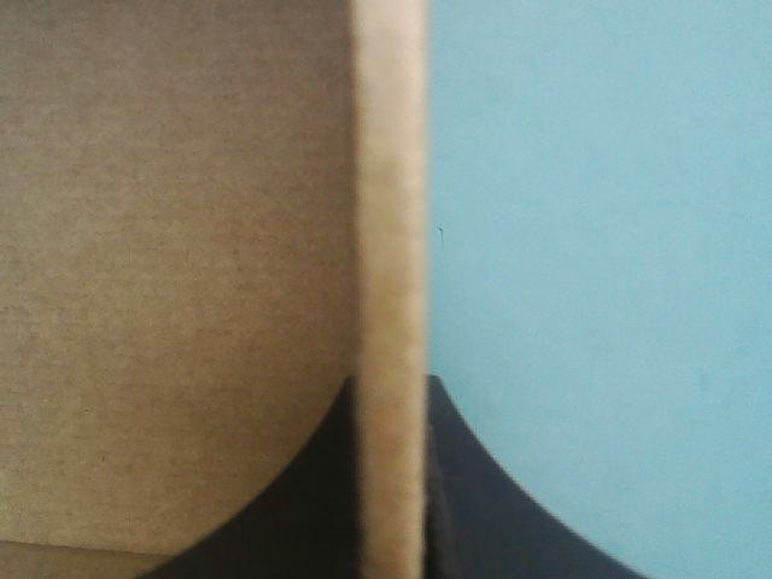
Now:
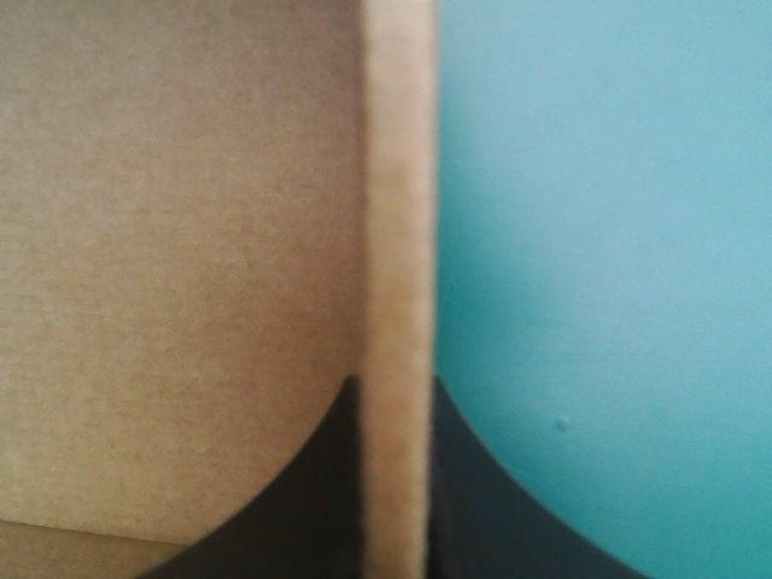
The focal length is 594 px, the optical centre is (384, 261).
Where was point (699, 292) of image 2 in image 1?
[515, 454]
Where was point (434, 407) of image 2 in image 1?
on the gripper
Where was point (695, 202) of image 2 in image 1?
[516, 391]
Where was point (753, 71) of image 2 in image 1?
[556, 313]
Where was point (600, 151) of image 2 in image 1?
[459, 348]
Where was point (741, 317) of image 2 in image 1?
[541, 476]
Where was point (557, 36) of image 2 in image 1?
[440, 272]
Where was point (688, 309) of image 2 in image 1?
[507, 465]
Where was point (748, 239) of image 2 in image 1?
[548, 421]
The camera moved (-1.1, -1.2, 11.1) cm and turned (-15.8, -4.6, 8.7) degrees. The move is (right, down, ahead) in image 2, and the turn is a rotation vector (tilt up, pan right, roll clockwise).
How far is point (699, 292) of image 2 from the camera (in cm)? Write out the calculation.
Match in image 1: (515, 454)
Lens distortion: small
Corrected for the turn = (515, 454) rotated by (15.8, 4.6, -8.7) degrees = (574, 262)
Shift in x = 574 - 699 = -125 px
Pixels from centre = 574 - 384 = 190 px
Depth = (focal length * move right - pixels from centre * move ahead) / shift = (594 * (-1.1) - 190 * 11.1) / (-125) = (-653.4 - 2109) / (-125) = -2762.4 / (-125) = 22.1 cm
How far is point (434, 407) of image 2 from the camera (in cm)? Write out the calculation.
Match in image 1: it moves with the camera, so can't triangulate
Depth by eye: about 10.4 cm
